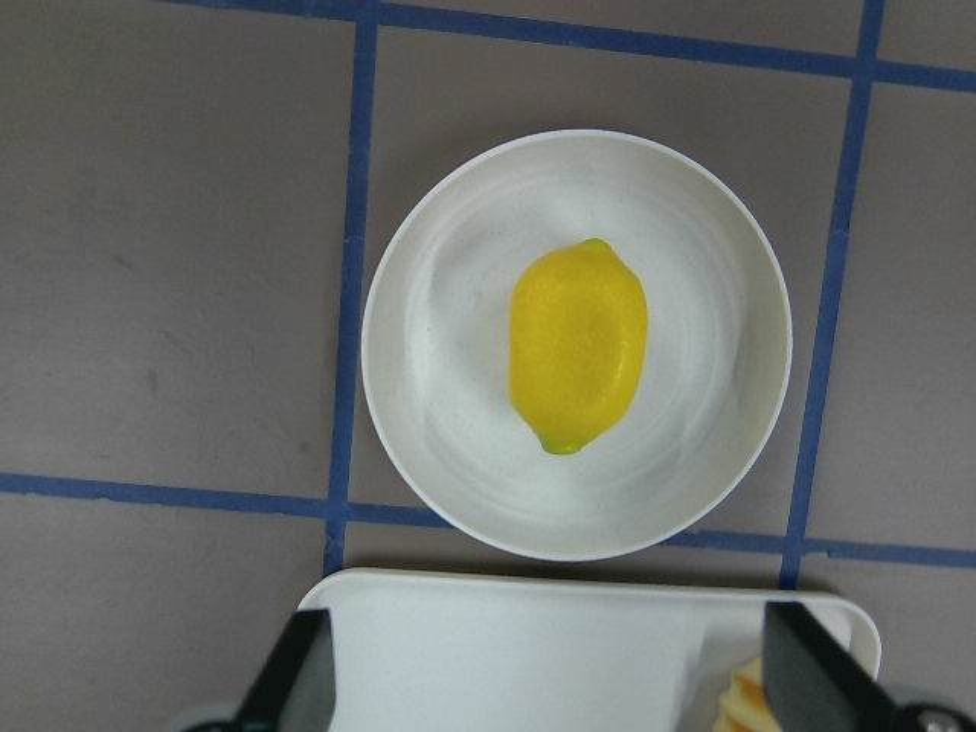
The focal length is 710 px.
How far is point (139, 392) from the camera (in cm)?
34.7
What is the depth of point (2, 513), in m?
0.355
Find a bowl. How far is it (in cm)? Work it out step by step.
Pixel: (537, 194)
Edges: (422, 499), (731, 190)
Apparent size = √((731 − 422)² + (499 − 190)²) = 437 px
True size ≈ 19.8 cm
Distance from the camera = focal length × true size ÷ apparent size = 710 × 19.8 ÷ 437 = 32.2 cm
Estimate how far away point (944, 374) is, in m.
0.359
